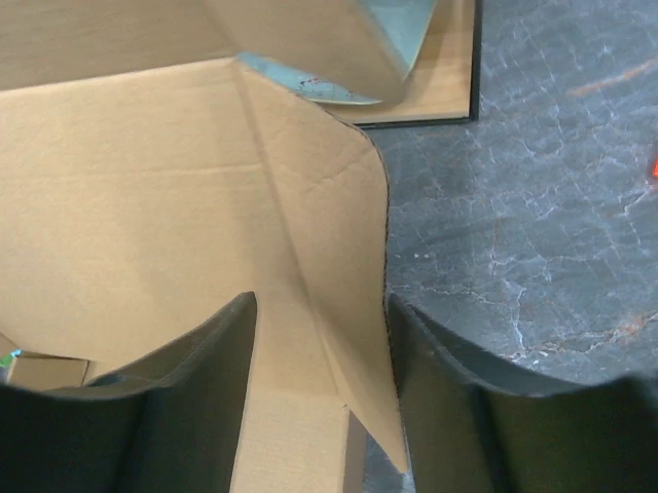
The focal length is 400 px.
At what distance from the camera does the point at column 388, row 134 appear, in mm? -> 329
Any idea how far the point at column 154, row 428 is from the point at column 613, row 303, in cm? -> 27.2
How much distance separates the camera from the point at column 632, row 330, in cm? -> 23.7
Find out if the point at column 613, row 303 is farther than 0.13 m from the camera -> Yes.
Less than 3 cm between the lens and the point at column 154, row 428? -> No.
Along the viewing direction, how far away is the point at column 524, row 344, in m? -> 0.253
